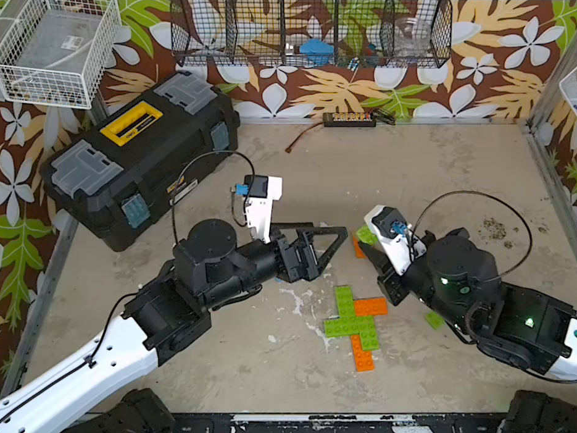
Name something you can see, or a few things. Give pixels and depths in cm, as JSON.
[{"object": "orange lego brick long", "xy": [364, 360], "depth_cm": 84.2}, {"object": "black wire basket", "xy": [265, 15], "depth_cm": 100.4}, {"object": "black toolbox yellow handle", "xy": [110, 183], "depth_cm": 88.4}, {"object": "black power strip", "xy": [329, 120], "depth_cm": 122.6}]
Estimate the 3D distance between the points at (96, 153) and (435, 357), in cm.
77.4
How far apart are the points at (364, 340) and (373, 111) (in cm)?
63.0
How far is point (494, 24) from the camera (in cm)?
103.7
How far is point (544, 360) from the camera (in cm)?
48.8
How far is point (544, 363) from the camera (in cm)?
49.2
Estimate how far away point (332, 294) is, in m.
0.92
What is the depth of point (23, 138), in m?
0.91
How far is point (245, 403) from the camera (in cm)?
80.3
